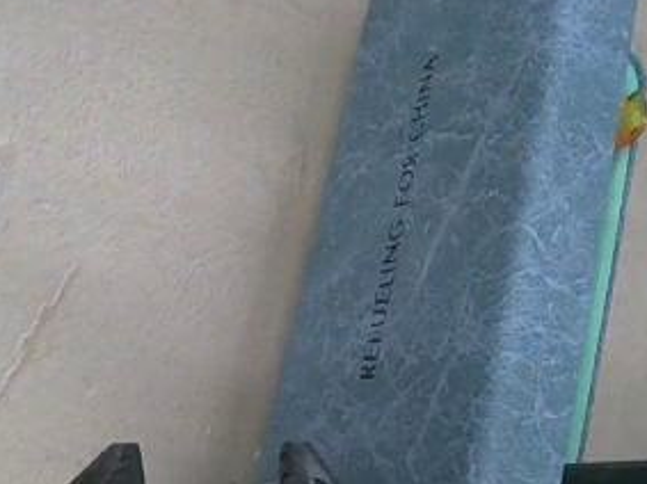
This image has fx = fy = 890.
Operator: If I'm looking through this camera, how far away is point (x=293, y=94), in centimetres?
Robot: 22.7 cm
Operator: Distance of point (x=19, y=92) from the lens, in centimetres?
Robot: 20.1 cm
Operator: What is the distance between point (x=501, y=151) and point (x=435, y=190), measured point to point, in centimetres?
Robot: 1.7 cm
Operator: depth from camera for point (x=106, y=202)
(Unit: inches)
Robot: 8.0 in
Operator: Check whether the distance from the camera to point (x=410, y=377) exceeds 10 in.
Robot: no
